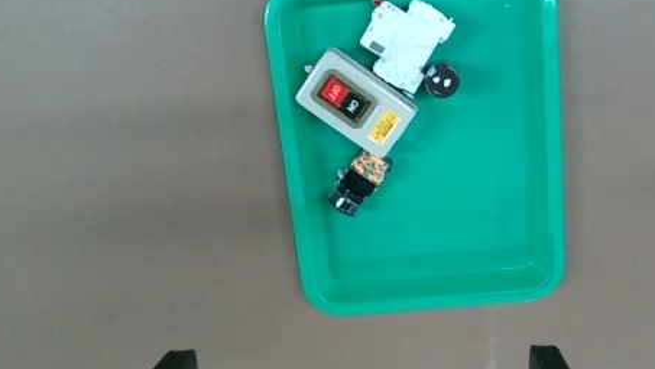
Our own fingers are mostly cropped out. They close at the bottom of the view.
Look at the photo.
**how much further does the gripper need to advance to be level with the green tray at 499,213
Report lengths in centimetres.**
Looks like 40.8 cm.

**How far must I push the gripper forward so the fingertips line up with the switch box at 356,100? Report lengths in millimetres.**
About 340 mm along the axis.

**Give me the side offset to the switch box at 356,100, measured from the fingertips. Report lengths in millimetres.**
From here, 31 mm to the left.

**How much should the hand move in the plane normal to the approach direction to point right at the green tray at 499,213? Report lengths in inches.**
You'd move 4.3 in to the right and 1.6 in down.

